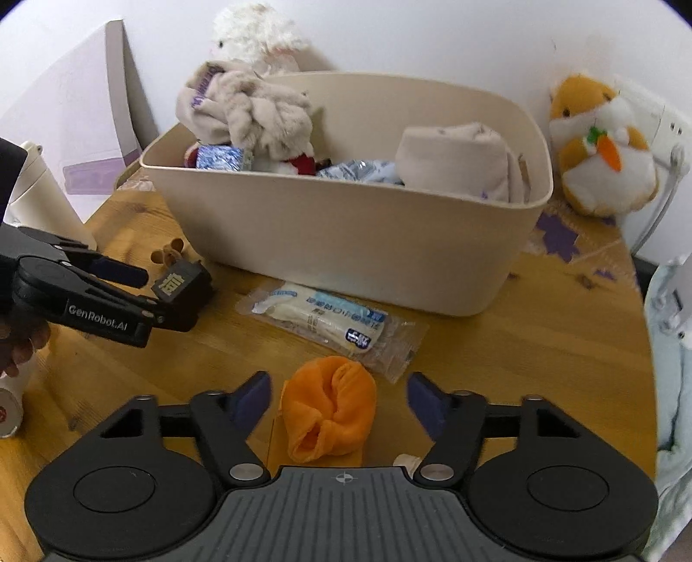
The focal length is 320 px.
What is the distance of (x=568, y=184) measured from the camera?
281 millimetres

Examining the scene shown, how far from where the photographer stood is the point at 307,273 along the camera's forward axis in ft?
0.751

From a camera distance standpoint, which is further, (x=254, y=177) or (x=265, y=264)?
(x=265, y=264)

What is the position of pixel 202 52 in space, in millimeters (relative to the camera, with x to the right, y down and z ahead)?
(-229, -405, 367)

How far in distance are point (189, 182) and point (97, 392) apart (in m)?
0.195

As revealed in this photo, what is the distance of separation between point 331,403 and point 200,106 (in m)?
0.216

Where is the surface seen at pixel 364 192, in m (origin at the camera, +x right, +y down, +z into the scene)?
(0.010, -0.051, 0.145)

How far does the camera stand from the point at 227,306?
0.819 feet

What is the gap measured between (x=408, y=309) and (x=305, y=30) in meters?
0.393

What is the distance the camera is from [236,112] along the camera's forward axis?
7.32 inches

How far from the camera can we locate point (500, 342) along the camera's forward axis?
0.712 feet

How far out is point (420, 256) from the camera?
17.5 centimetres

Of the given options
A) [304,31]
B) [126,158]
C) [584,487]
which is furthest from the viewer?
[126,158]

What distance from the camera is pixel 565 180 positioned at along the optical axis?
285mm

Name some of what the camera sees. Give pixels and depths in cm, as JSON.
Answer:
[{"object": "sealed snack packet", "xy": [328, 322], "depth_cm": 21.2}, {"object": "white fluffy plush", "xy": [255, 36], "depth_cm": 26.7}, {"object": "hamster plush", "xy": [598, 146], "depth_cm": 22.5}, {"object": "beige bin", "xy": [346, 241], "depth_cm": 18.3}, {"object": "rolled orange sock", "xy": [328, 410], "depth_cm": 14.7}]

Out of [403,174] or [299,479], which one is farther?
[403,174]

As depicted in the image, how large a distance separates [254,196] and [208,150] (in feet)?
0.265

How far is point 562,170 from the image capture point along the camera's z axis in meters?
0.286
